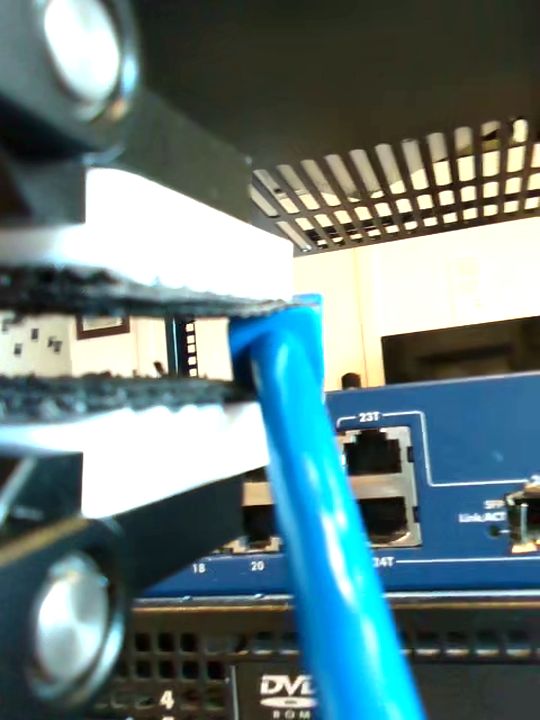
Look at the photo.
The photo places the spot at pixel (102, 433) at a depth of 3 inches.
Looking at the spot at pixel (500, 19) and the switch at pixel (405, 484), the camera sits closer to the switch at pixel (405, 484).
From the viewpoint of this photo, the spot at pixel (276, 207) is 19 inches away.
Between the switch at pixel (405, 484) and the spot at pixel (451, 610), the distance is 1 inch.
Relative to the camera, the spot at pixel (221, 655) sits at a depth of 6 inches.
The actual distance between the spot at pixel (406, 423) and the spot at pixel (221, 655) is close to 3 inches.
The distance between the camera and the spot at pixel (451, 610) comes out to 6 inches.
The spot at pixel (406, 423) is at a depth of 6 inches.
